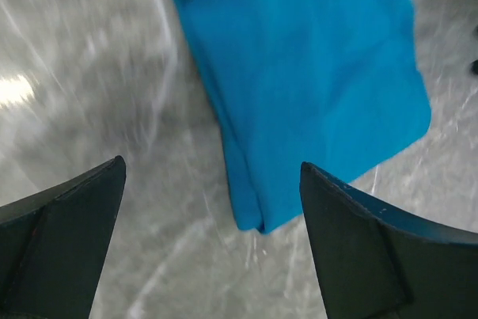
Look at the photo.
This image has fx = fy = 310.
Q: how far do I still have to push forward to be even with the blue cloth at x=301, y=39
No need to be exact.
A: About 0.15 m.
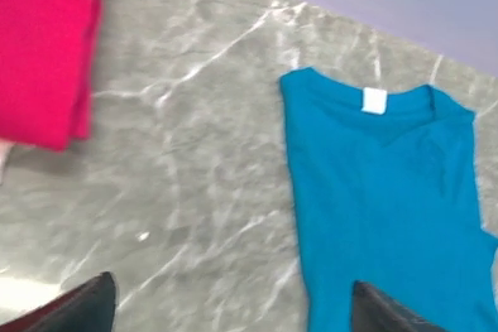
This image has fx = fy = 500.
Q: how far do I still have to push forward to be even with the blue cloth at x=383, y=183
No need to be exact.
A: About 0.27 m.
